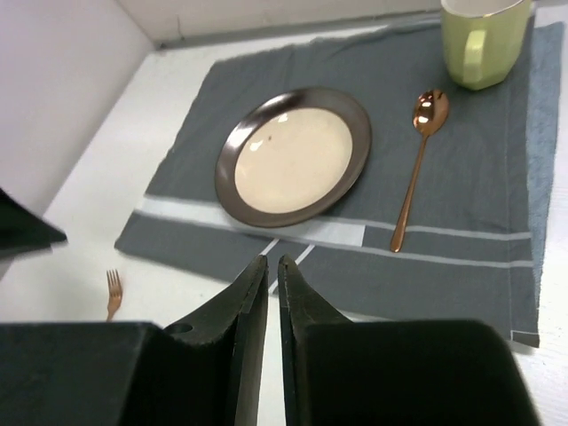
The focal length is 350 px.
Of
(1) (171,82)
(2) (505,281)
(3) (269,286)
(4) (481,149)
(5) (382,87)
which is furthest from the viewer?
(1) (171,82)

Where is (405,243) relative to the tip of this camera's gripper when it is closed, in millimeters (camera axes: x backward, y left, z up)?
(-221, -131, -10)

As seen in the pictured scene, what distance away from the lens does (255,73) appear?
611mm

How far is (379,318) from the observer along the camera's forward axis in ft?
1.135

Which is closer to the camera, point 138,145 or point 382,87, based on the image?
point 382,87

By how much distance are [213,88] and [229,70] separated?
0.046 metres

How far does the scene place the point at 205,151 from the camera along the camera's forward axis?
569 mm

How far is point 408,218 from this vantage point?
381 millimetres

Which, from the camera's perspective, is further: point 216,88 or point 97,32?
point 97,32

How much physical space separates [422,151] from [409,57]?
158 mm

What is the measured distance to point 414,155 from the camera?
0.413 metres

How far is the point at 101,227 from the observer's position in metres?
0.599

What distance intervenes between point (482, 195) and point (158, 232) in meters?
0.432

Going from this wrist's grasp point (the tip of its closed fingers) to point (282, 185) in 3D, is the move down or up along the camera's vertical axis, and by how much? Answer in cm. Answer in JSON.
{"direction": "up", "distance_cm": 5.9}

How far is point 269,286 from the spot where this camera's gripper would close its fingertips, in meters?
0.042

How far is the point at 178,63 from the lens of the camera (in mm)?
751

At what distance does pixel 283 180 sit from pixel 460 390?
44.5 centimetres

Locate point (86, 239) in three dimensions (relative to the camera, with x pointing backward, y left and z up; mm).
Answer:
(-601, 344, -41)

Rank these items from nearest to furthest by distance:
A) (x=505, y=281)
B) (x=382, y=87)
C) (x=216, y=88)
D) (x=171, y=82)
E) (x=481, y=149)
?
(x=505, y=281) → (x=481, y=149) → (x=382, y=87) → (x=216, y=88) → (x=171, y=82)

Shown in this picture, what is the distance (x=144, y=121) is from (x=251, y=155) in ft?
1.038

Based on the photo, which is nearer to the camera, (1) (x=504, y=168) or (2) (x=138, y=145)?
(1) (x=504, y=168)

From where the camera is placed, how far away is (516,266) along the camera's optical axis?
31.5 centimetres

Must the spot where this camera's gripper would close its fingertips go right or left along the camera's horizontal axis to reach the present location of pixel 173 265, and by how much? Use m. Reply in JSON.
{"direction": "left", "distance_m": 0.151}

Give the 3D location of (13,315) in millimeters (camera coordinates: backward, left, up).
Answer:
(-589, 462, -170)

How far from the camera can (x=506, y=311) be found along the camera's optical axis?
30.1cm

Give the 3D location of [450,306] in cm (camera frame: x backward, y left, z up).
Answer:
(-32.2, -15.2, -8.4)

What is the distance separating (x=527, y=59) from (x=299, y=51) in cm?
32.8
